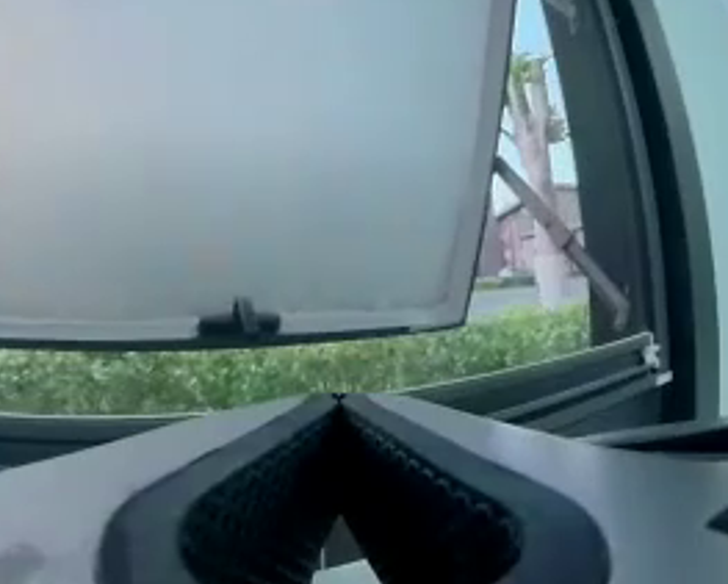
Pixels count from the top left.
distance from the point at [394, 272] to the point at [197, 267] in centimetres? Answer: 32.2 centimetres
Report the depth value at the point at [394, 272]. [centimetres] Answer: 71.6 centimetres
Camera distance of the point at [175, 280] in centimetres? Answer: 56.4 centimetres
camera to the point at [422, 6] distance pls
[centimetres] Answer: 53.8 centimetres
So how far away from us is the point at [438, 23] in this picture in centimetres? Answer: 56.0 centimetres
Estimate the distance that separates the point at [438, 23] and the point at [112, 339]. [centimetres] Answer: 68.3 centimetres
